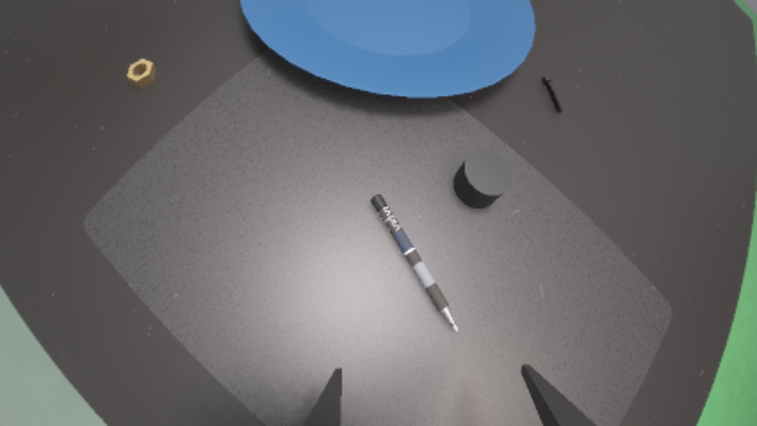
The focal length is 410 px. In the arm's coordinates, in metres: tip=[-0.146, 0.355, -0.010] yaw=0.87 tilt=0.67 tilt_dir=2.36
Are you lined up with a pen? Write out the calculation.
Pen: pixel (414, 259)
Spot straight below the gripper: (404, 367)
Error right in the image ≈ 0.005 m
Error up in the image ≈ 0.063 m
Image right, in the arm's axes = (cos(yaw), sin(yaw)) = (cos(0.87), sin(0.87)) = (0.645, 0.764)
Image up, in the arm's axes = (-sin(yaw), cos(yaw)) = (-0.764, 0.645)
Move = error right * image right + error up * image up = 0.005 * (0.645, 0.764) + 0.063 * (-0.764, 0.645) = (-0.045, 0.044) m
Target = tip + move = (-0.146, 0.355) + (-0.045, 0.044) = (-0.191, 0.399) m
Distance to move = sqrt((-0.045)^2 + 0.044^2) = 0.063 m
Lined up (within 0.02 m)? 0.063 >= 0.02, so no
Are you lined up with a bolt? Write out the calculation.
Bolt: pixel (553, 95)
Spot straight below the gripper: (404, 367)
Error right in the image ≈ 0.129 m
Error up in the image ≈ 0.202 m
Image right, in the arm's axes = (cos(yaw), sin(yaw)) = (cos(0.87), sin(0.87)) = (0.645, 0.764)
Image up, in the arm's axes = (-sin(yaw), cos(yaw)) = (-0.764, 0.645)
Move = error right * image right + error up * image up = 0.129 * (0.645, 0.764) + 0.202 * (-0.764, 0.645) = (-0.071, 0.229) m
Target = tip + move = (-0.146, 0.355) + (-0.071, 0.229) = (-0.217, 0.584) m
Distance to move = sqrt((-0.071)^2 + 0.229^2) = 0.240 m
Lined up (within 0.02 m)? 0.240 >= 0.02, so no
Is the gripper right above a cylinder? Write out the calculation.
Cylinder: pixel (481, 179)
Spot straight below the gripper: (404, 367)
Error right in the image ≈ 0.046 m
Error up in the image ≈ 0.111 m
Image right, in the arm's axes = (cos(yaw), sin(yaw)) = (cos(0.87), sin(0.87)) = (0.645, 0.764)
Image up, in the arm's axes = (-sin(yaw), cos(yaw)) = (-0.764, 0.645)
Move = error right * image right + error up * image up = 0.046 * (0.645, 0.764) + 0.111 * (-0.764, 0.645) = (-0.055, 0.107) m
Target = tip + move = (-0.146, 0.355) + (-0.055, 0.107) = (-0.201, 0.462) m
Distance to move = sqrt((-0.055)^2 + 0.107^2) = 0.120 m
Lined up (within 0.02 m)? 0.120 >= 0.02, so no
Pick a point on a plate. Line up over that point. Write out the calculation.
Plate: pixel (387, 4)
Spot straight below the gripper: (404, 367)
Error right in the image ≈ -0.005 m
Error up in the image ≈ 0.281 m
Image right, in the arm's axes = (cos(yaw), sin(yaw)) = (cos(0.87), sin(0.87)) = (0.645, 0.764)
Image up, in the arm's axes = (-sin(yaw), cos(yaw)) = (-0.764, 0.645)
Move = error right * image right + error up * image up = -0.005 * (0.645, 0.764) + 0.281 * (-0.764, 0.645) = (-0.218, 0.177) m
Target = tip + move = (-0.146, 0.355) + (-0.218, 0.177) = (-0.364, 0.532) m
Distance to move = sqrt((-0.218)^2 + 0.177^2) = 0.281 m
Lined up before moving (within 0.02 m)? 0.281 >= 0.02, so no
